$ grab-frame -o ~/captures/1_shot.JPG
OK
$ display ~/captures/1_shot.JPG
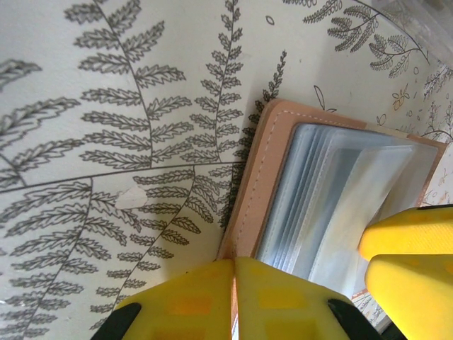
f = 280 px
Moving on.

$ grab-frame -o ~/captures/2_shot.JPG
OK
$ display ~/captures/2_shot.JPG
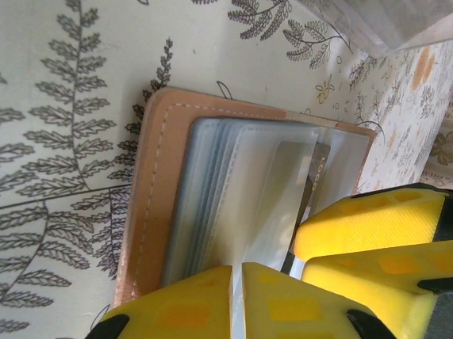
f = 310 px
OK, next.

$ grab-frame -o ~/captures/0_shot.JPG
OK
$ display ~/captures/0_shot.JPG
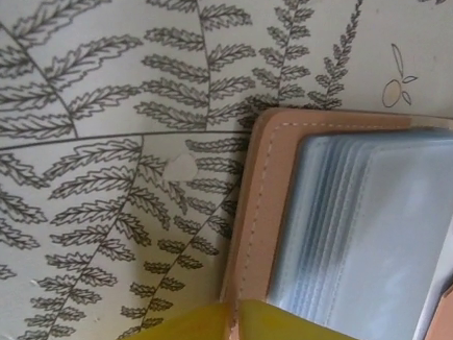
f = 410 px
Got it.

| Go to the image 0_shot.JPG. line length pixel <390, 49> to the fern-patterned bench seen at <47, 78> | 0.09 m |
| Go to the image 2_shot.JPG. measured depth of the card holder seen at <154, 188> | 0.07 m |
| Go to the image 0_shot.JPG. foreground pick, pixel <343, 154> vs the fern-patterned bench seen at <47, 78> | The fern-patterned bench seen at <47, 78> |
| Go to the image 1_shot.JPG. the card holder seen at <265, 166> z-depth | 0.08 m |
